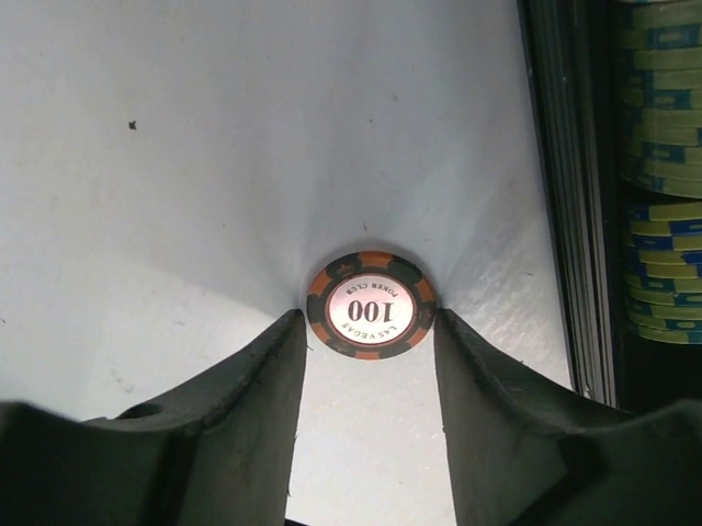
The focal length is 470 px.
Compute the depth of the spot at pixel (659,392) in camera coordinates. I need it in millimeters.
125
Find the distance between the case wall at (569,219) and the camera. I need it in millimeters.
103
How far from the spot at pixel (659,392) is the case wall at (569,219)? I need it in millimeters.
62
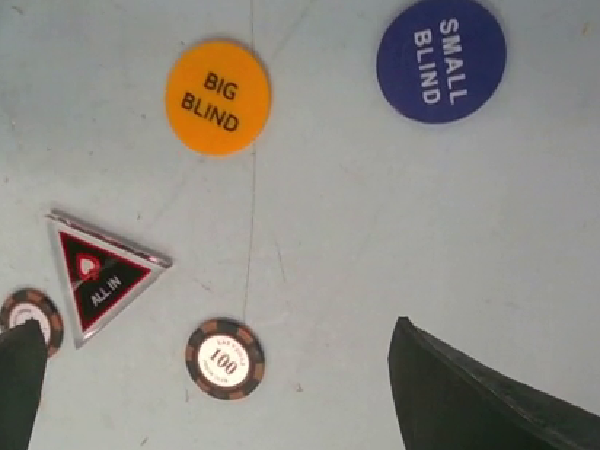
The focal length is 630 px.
Compute the depth of the spot at pixel (66,40) in camera coordinates. I need it in millimeters.
293
Find the distance between the blue button at (440,58) and the camera. I need it in millimeters.
255
How far from the blue button at (440,58) is the spot at pixel (92,366)? I need it in millimeters.
223
